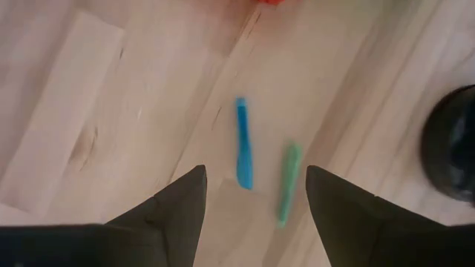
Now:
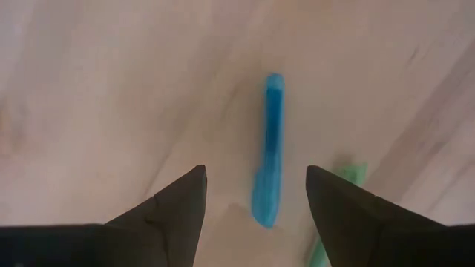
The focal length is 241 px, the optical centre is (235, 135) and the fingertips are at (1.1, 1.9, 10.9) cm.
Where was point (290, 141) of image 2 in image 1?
[255, 134]
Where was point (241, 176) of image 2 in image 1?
[228, 159]
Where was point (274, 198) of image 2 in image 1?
[250, 168]
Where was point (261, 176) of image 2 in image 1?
[240, 157]
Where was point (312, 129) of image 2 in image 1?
[267, 126]
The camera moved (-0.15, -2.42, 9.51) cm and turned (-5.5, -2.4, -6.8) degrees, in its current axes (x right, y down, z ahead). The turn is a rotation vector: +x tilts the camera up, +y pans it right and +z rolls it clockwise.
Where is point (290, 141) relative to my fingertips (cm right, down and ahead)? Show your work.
In image 1: (255, 134)
Lens distortion: small
With the camera's turn undone = (255, 134) rotated by (5.5, 2.4, 6.8) degrees = (267, 114)
Parallax in y = 114 - 141 = -27 px
Pixels from centre = 114 - 135 = -21 px
Depth = (focal length * move down - pixels from centre * move ahead) / parallax = (241 * (-2.42) - (-21) * 9.51) / (-27) = (-583.22 - (-199.71)) / (-27) = -383.51 / (-27) = 14.2 cm
Right of the camera = (x - centre x) * depth / focal length = (290 - 235) * 14.2 / 241 = 3.2 cm
Down from the camera = (y - centre y) * depth / focal length = (141 - 135) * 14.2 / 241 = 0.4 cm
From the fingertips = (right, down, depth) - fingertips = (3.2, 0.4, 14.2) - (1.1, 1.9, 10.9) = (2.1, -1.5, 3.3) cm
If I closed now, would that point be between the fingertips? no
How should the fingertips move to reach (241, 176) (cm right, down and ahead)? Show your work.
In image 1: (228, 159)
Lens distortion: small
With the camera's turn undone = (228, 159) rotated by (5.5, 2.4, 6.8) degrees = (237, 135)
Parallax in y = 135 - 176 = -41 px
Pixels from centre = 135 - 135 = 0 px
Depth = (focal length * move down - pixels from centre * move ahead) / parallax = (241 * (-2.42) - 0 * 9.51) / (-41) = (-583.22 - 0) / (-41) = -583.22 / (-41) = 14.2 cm
Right of the camera = (x - centre x) * depth / focal length = (241 - 235) * 14.2 / 241 = 0.4 cm
Down from the camera = (y - centre y) * depth / focal length = (176 - 135) * 14.2 / 241 = 2.4 cm
From the fingertips = (right, down, depth) - fingertips = (0.4, 2.4, 14.2) - (1.1, 1.9, 10.9) = (-0.7, 0.5, 3.3) cm
If I closed now, would that point be between the fingertips? no
